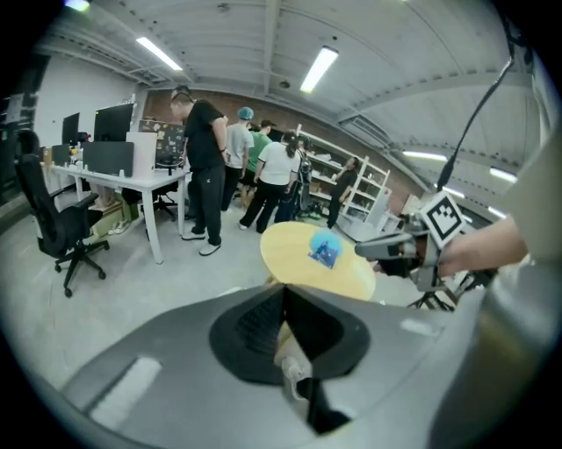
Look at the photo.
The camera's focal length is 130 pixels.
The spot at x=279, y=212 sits 2.33 meters from the camera.
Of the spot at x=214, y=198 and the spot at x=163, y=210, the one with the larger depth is the spot at x=163, y=210.
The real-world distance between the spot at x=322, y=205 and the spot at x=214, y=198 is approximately 3.05 meters.
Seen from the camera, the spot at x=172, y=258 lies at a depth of 1.04 meters.
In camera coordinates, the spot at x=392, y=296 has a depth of 1.45 meters.
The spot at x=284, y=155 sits 1.51 meters from the camera.
